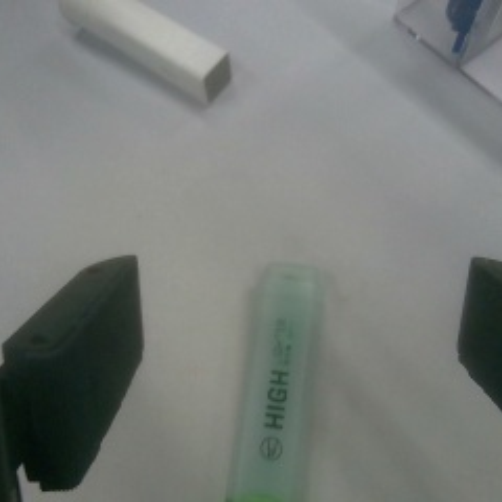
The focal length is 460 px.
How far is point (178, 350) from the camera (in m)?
0.173
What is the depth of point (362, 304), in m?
0.175
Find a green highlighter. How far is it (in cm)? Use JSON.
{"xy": [281, 394], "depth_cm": 15.2}
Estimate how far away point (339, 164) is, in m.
0.196
